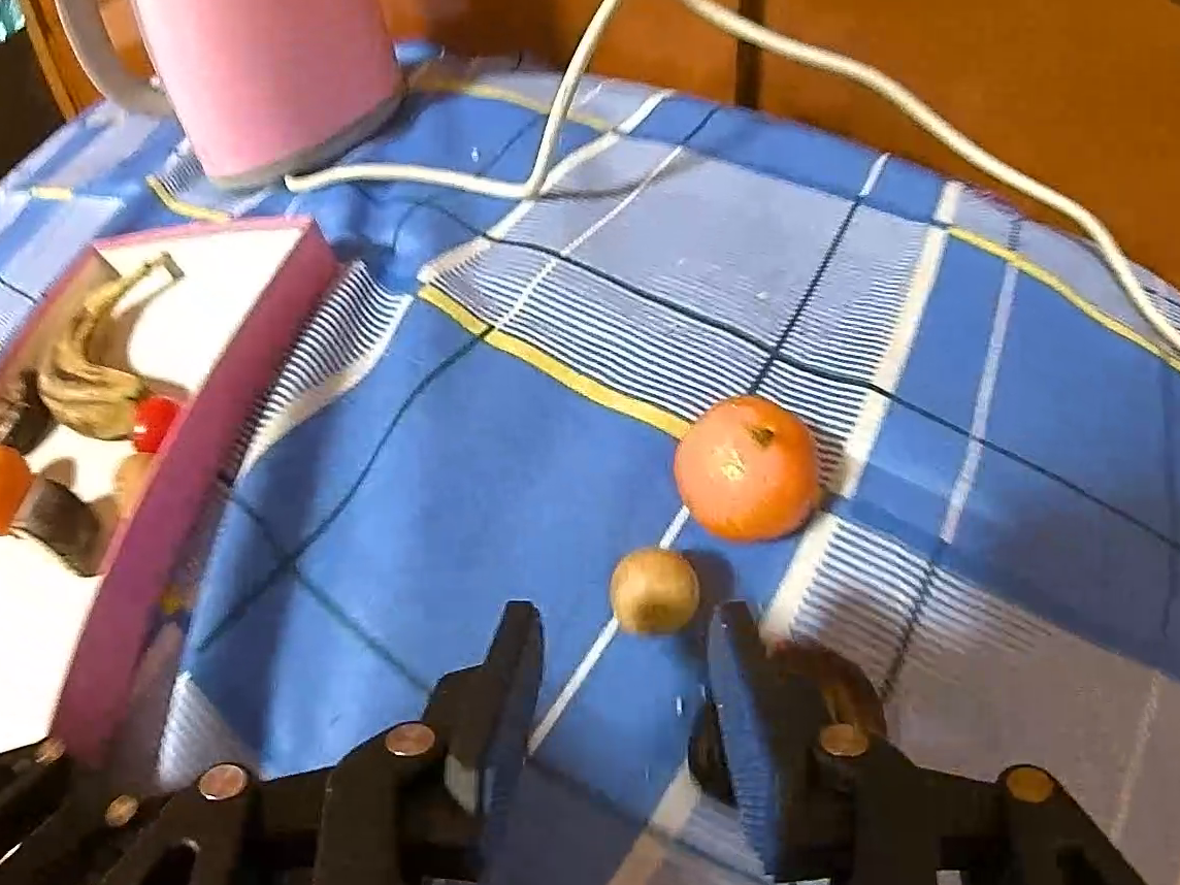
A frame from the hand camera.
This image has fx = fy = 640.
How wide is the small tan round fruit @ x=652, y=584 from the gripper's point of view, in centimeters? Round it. 2 cm.
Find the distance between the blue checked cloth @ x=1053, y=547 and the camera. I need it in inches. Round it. 7 in.
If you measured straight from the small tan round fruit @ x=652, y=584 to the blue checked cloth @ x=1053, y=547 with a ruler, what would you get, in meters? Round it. 0.13 m.
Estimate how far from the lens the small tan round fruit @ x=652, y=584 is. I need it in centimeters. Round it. 16 cm.
